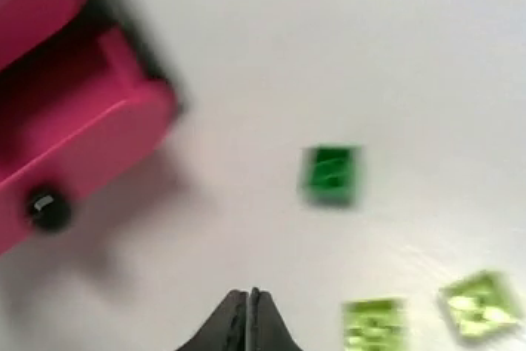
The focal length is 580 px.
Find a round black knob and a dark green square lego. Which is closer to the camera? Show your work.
Round black knob: at (46, 206), depth ≈ 33.3 cm
Dark green square lego: at (329, 165), depth ≈ 38.1 cm
Compare the depths: 33.3 < 38.1
Closer to the camera: round black knob
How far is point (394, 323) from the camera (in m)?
0.335
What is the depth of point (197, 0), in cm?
48.7
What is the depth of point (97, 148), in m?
0.339
